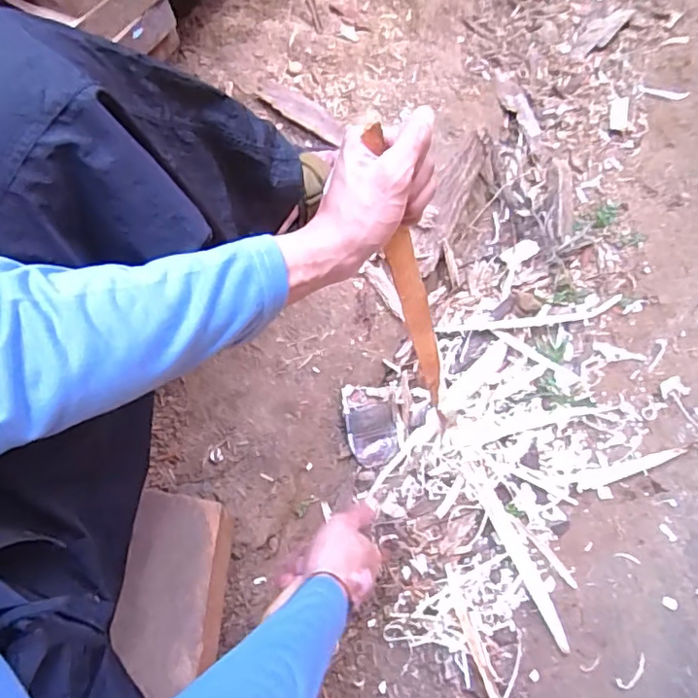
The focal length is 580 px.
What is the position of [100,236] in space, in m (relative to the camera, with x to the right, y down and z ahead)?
(-0.154, -0.070, 0.357)

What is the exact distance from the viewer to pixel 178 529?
545 millimetres

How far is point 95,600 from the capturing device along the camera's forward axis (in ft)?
1.431

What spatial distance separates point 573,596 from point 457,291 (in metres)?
0.423

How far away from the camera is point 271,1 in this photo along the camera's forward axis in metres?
0.954

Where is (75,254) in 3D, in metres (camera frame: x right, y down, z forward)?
(-0.168, -0.058, 0.353)

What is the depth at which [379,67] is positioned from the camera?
954 mm

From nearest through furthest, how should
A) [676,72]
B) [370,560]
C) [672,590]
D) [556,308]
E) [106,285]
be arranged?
[106,285]
[370,560]
[672,590]
[556,308]
[676,72]

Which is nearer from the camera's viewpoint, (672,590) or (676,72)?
(672,590)

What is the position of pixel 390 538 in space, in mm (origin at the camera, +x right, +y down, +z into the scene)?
(52, 239, 728)

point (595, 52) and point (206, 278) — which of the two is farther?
point (595, 52)

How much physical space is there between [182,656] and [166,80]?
482mm

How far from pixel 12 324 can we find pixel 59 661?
20.2 centimetres

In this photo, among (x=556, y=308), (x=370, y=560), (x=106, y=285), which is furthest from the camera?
(x=556, y=308)

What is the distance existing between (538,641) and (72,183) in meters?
0.660

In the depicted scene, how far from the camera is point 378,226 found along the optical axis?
39.0cm

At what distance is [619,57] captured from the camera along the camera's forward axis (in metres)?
1.049

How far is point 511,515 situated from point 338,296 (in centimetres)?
36.1

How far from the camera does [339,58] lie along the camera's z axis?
93.4 cm

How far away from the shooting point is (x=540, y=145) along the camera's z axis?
96.2 centimetres

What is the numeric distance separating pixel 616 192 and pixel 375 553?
72.4cm

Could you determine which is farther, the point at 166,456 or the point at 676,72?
the point at 676,72

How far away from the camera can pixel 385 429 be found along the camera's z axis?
0.755 metres
